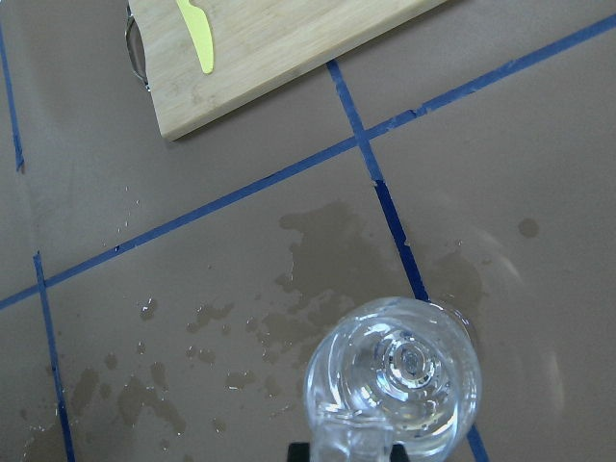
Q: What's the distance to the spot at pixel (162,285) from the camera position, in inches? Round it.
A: 18 inches
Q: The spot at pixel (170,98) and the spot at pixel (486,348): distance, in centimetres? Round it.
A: 38 centimetres
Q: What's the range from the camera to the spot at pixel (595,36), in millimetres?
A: 344 millimetres
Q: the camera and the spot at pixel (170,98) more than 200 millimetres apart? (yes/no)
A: yes
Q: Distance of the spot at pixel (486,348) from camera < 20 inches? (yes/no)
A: yes
